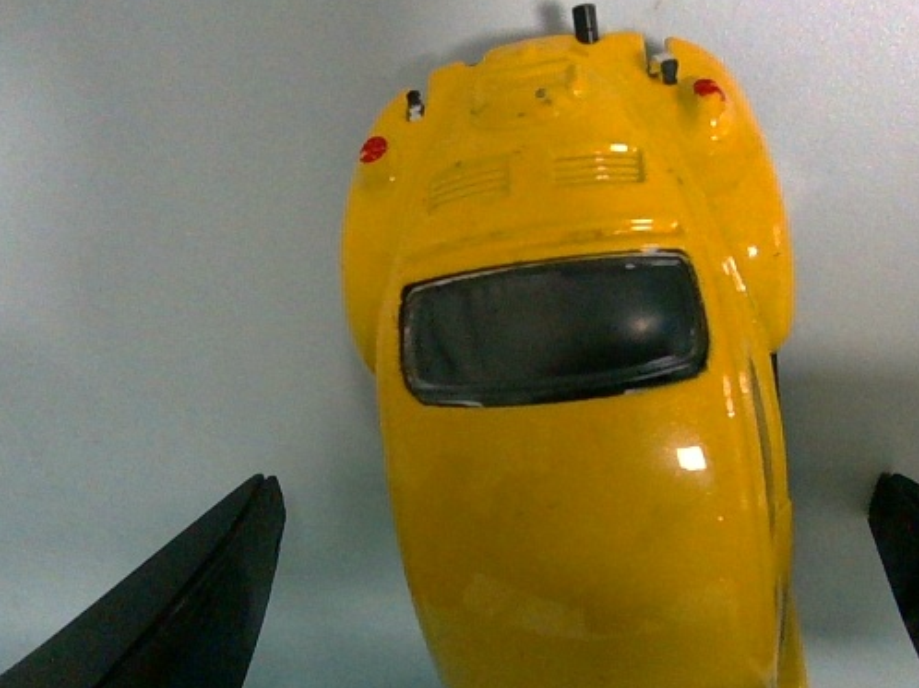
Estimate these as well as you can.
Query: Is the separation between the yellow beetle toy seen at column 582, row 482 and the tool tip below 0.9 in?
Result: No.
